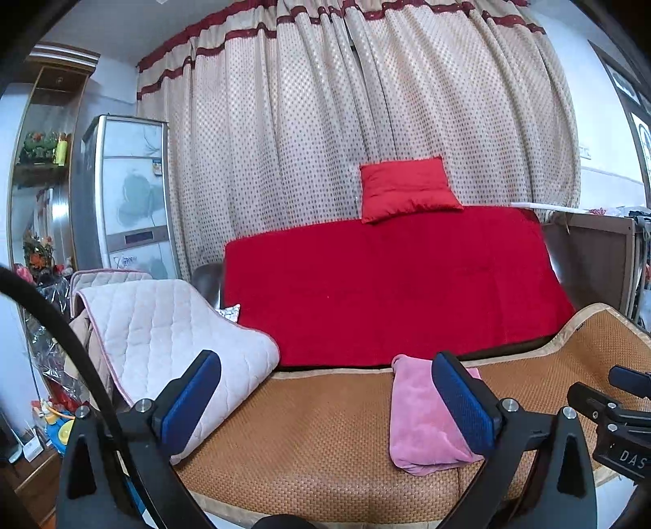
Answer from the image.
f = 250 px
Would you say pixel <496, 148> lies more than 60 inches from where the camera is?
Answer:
no
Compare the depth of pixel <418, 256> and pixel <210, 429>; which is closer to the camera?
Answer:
pixel <210, 429>
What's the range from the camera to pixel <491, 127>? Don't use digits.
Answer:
thirty-four inches
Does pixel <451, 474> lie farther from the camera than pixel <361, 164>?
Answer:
no
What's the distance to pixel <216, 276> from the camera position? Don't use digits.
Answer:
forty-eight inches
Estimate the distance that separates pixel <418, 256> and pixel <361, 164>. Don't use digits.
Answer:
twenty-three inches
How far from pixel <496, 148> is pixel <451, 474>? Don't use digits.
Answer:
fifty-one inches
